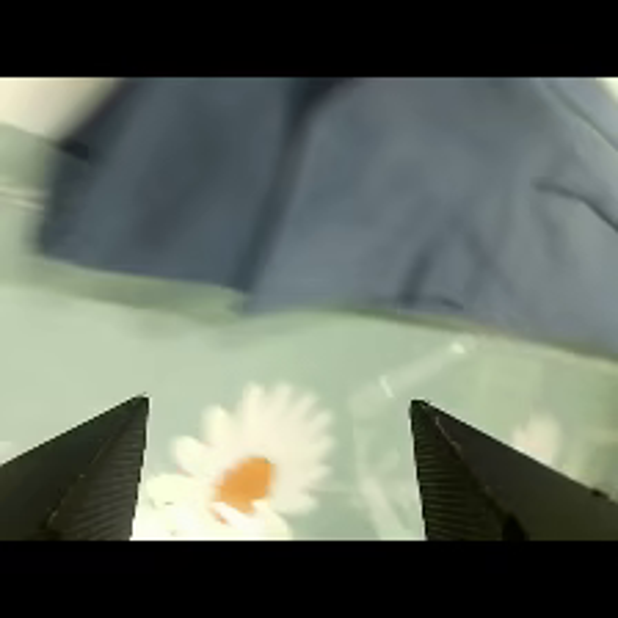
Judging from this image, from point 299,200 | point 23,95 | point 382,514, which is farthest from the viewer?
point 382,514

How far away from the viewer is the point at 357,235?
33.4 centimetres

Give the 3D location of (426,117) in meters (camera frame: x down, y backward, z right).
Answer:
(-0.102, -0.334, 0.070)

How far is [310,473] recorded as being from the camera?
372mm

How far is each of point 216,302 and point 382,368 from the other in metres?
0.129

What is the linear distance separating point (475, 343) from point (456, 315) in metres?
0.036

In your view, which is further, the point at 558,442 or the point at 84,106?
the point at 558,442

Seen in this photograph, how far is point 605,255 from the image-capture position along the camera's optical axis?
0.508 meters

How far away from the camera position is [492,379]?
18.37 inches

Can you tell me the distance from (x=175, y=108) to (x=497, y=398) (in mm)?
330

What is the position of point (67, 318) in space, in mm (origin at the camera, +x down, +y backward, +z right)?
(0, -252, -84)

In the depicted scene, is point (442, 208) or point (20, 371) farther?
point (442, 208)

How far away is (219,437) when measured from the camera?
0.320m

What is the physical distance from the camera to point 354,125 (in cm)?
30.7

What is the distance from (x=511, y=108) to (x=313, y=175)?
143mm

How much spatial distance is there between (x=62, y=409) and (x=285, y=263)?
0.389 ft

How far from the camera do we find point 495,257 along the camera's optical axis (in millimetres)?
418

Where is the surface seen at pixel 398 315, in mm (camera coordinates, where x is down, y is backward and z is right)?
(-2, -377, 63)

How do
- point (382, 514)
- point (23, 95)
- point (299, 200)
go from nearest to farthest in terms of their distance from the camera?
1. point (23, 95)
2. point (299, 200)
3. point (382, 514)

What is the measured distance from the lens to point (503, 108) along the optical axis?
368mm

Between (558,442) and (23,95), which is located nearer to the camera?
(23,95)

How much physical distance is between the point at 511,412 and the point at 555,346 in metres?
0.063

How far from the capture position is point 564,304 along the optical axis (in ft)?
1.628
